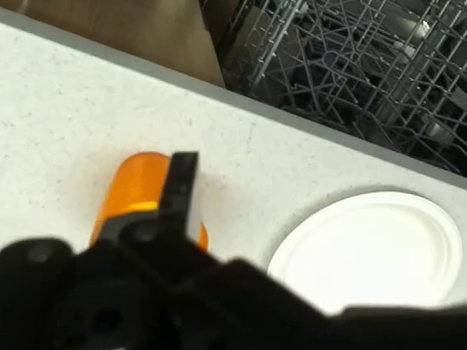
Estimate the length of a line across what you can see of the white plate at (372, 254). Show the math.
Physical span ≈ 17.2 cm
Edge pixels: (271, 259), (460, 245)
Span in the image = √((460 - 271)² + (259 - 245)²) = 190 px
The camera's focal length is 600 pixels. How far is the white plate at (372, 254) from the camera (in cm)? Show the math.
Distance from the camera = focal length · physical span / span in the image = 600 · 17.2 / 190 = 54.3 cm
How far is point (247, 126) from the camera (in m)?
0.47
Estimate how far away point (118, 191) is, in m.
0.41
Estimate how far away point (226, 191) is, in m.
0.49
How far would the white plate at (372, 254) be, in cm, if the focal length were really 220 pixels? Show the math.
Distance from the camera = focal length · physical span / span in the image = 220 · 17.2 / 190 = 19.9 cm
